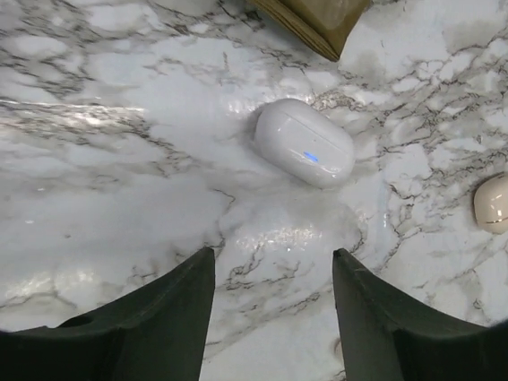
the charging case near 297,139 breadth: 0.038 m.
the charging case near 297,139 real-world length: 0.065 m.
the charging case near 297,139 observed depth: 0.200 m.
